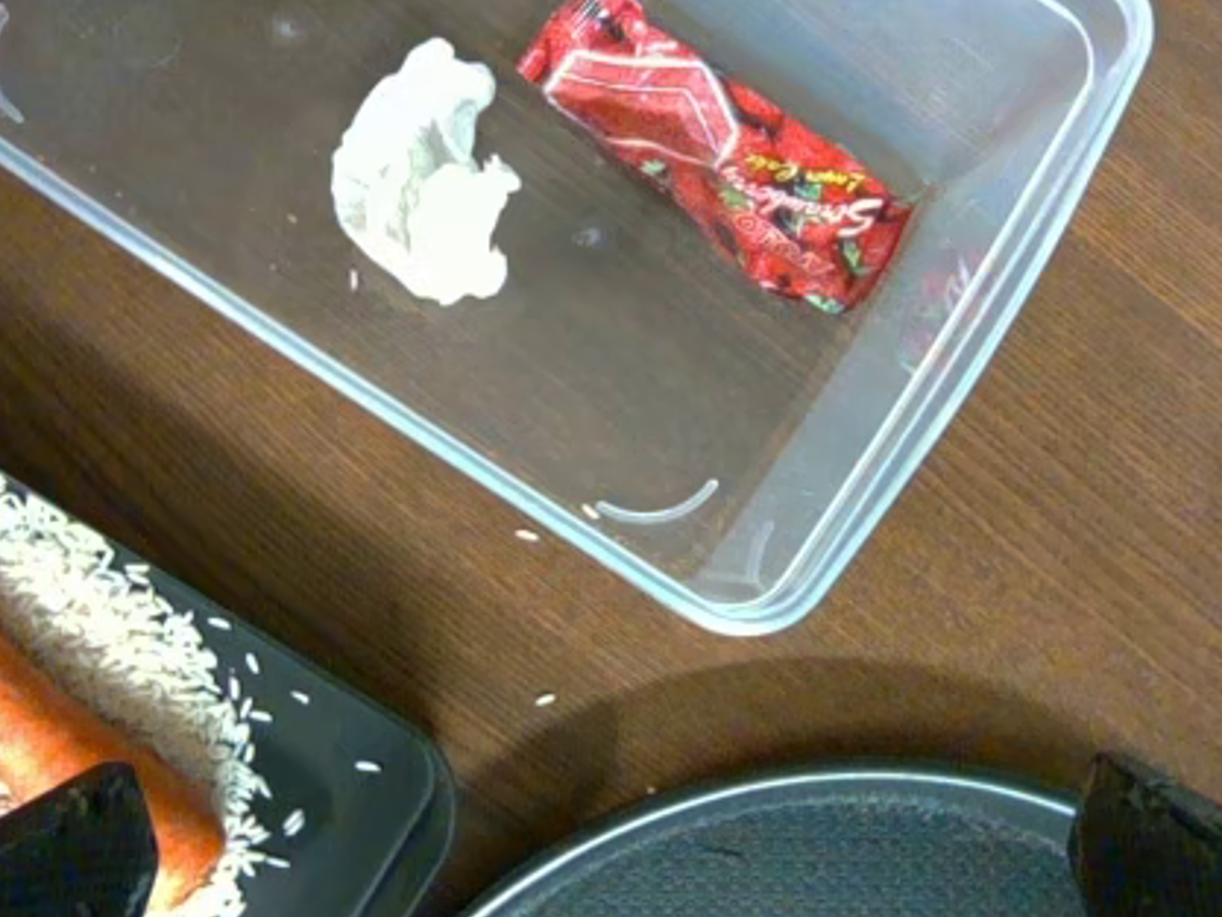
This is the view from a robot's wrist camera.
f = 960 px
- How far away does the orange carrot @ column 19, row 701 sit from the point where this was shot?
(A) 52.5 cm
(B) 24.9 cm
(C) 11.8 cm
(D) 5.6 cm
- B
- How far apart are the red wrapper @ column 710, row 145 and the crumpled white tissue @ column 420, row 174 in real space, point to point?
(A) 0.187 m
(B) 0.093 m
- B
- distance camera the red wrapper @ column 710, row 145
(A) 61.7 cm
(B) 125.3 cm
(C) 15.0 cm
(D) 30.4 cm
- D
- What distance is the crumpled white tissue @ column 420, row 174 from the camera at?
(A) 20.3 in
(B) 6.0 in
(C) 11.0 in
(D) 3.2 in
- C
